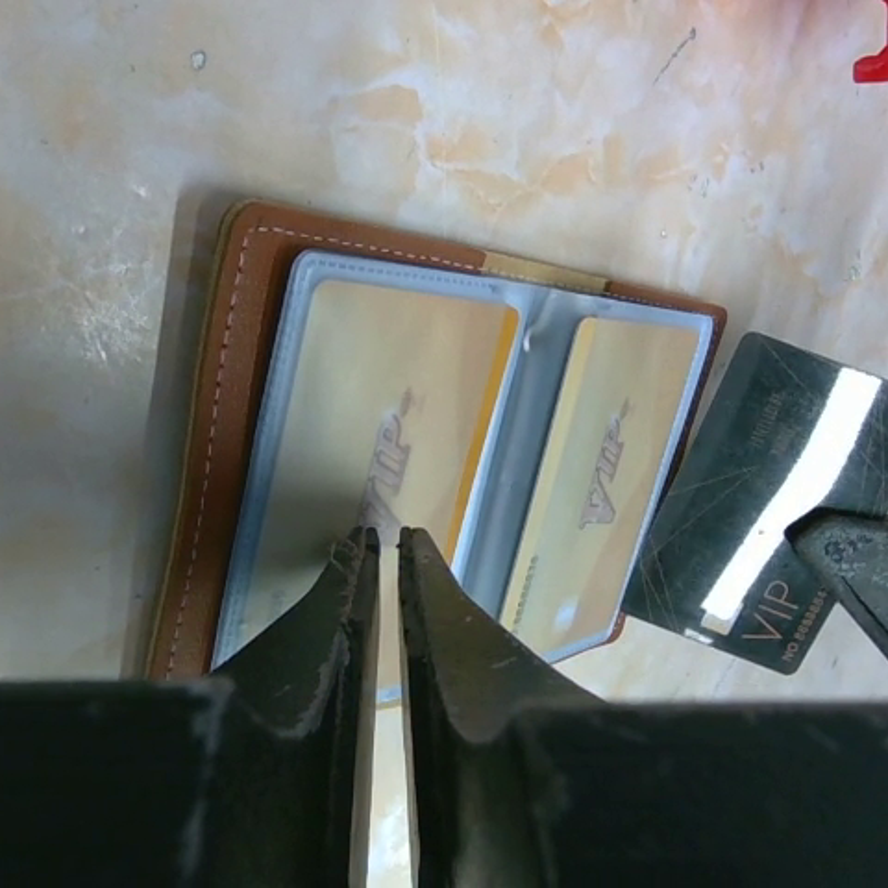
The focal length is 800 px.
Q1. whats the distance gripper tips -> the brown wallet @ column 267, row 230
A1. 6.2 centimetres.

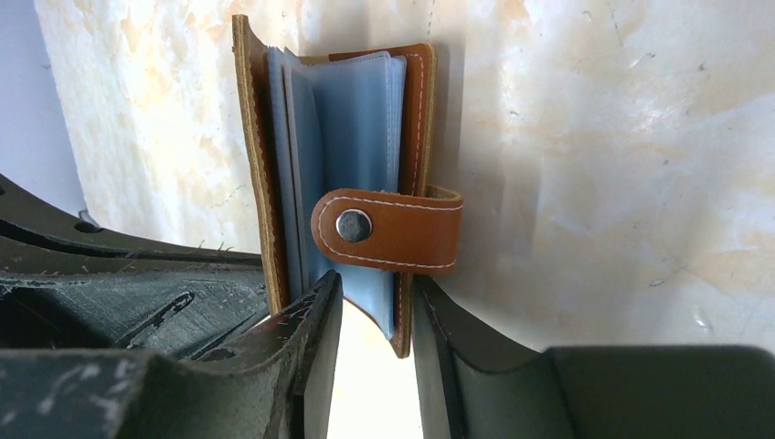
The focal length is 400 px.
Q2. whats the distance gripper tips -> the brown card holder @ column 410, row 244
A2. 4.5 centimetres.

